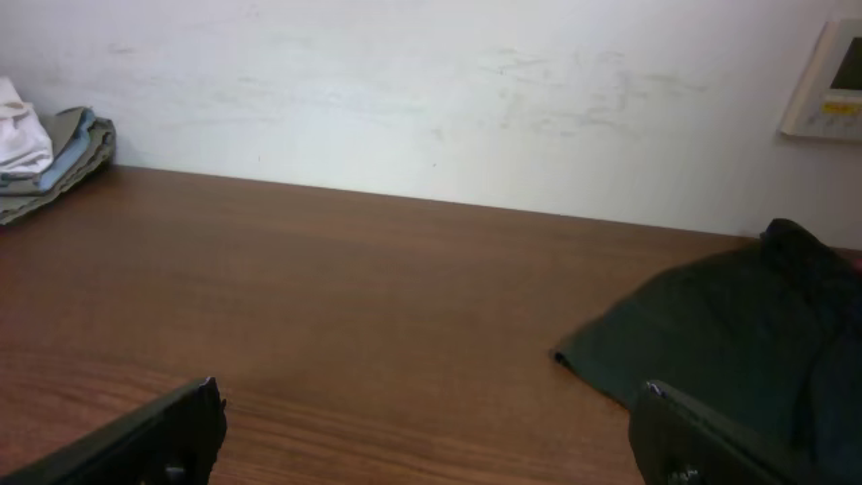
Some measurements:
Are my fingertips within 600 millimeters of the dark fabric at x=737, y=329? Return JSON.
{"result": true}
